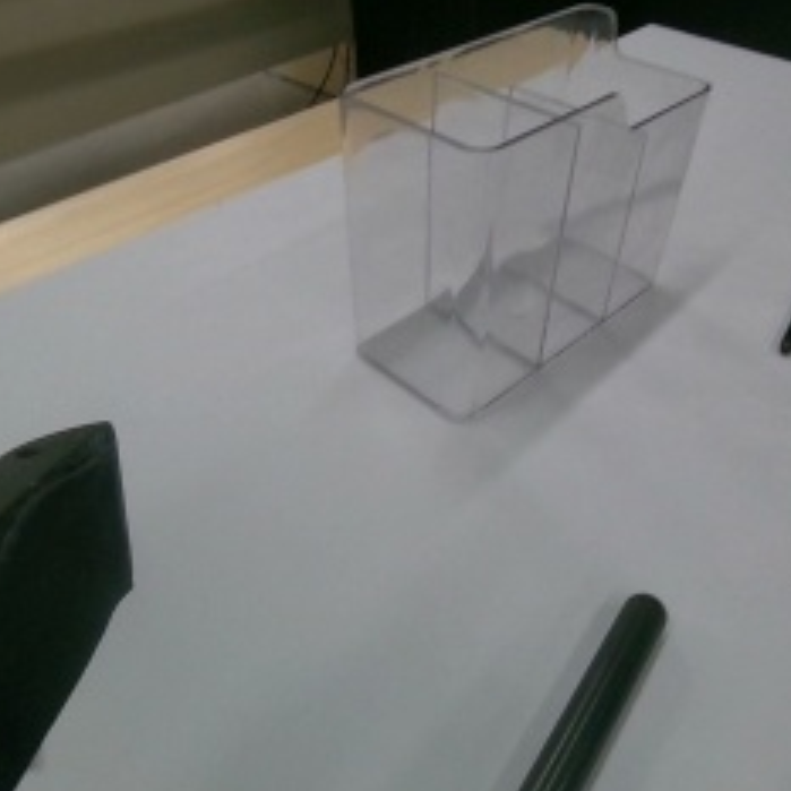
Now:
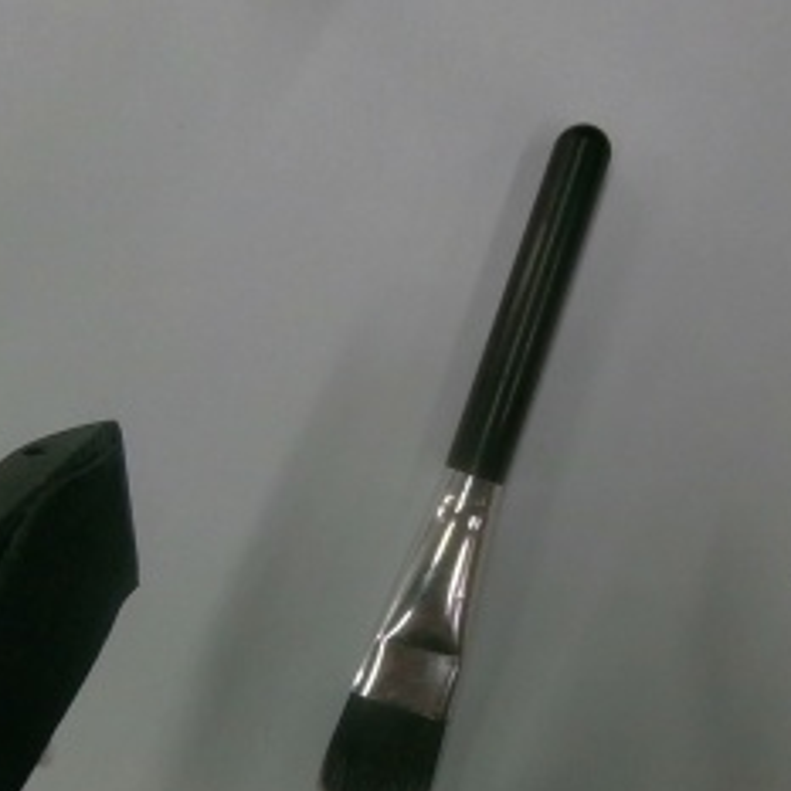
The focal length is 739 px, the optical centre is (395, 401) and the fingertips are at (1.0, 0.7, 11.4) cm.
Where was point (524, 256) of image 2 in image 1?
[588, 679]
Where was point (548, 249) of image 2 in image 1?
[609, 675]
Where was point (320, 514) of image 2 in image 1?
out of view
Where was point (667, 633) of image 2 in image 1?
out of view
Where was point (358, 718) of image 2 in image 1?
out of view
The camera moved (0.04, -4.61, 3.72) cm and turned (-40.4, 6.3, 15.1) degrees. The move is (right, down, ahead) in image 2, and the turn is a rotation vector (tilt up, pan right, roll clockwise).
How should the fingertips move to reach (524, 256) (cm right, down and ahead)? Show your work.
Match in image 1: (588, 679)
Lens distortion: small
Without the rotation = (588, 679) rotated by (40.4, -6.3, -15.1) degrees = (497, 91)
Parallax in y = 91 - 256 = -165 px
Pixels from centre = 91 - 401 = -310 px
Depth = (focal length × move down - pixels from centre × move ahead) / parallax = (739 × (-4.61) - (-310) × 3.72) / (-165) = (-3406.79 - (-1153.2)) / (-165) = -2253.59 / (-165) = 13.7 cm
Right of the camera = (x - centre x) × depth / focal length = (524 - 395) × 13.7 / 739 = 2.4 cm
Down from the camera = (y - centre y) × depth / focal length = (256 - 401) × 13.7 / 739 = -2.7 cm
Offset = (right, down, depth) - fingertips = (2.4, -2.7, 13.7) - (1.0, 0.7, 11.4) = (1.4, -3.4, 2.3) cm
Between the fingers? no
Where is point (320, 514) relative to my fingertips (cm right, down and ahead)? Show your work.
Match in image 1: out of view, so can't triangulate
Depth ≈ 14.8 cm
Right of the camera = (x - centre x) × depth / focal length = (320 - 395) × 14.8 / 739 = -1.5 cm
Down from the camera = (y - centre y) × depth / focal length = (514 - 401) × 14.8 / 739 = 2.3 cm
Offset = (right, down, depth) - fingertips = (-1.5, 2.3, 14.8) - (1.0, 0.7, 11.4) = (-2.5, 1.6, 3.4) cm
Between the fingers? no
